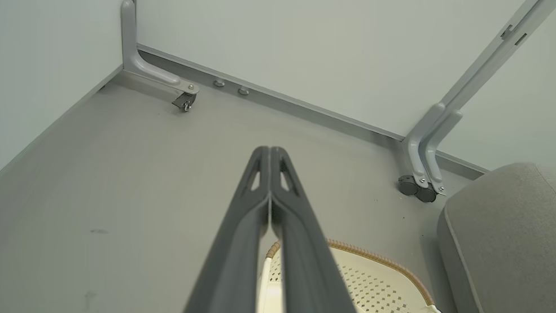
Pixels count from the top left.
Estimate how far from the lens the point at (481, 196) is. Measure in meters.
about 0.629 m
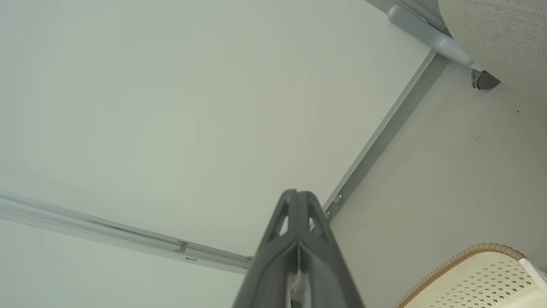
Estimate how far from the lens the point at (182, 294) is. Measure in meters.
about 0.866 m
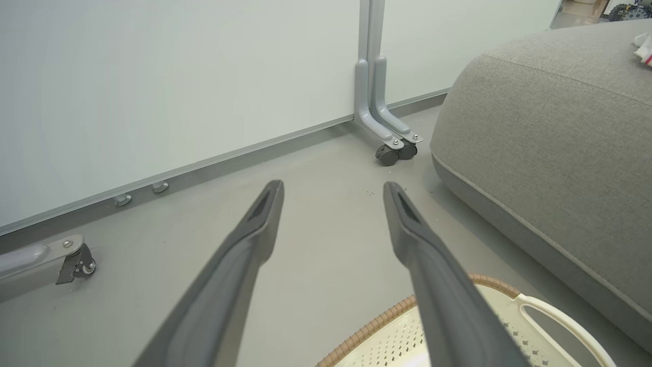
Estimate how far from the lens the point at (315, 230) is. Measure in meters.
about 0.540 m
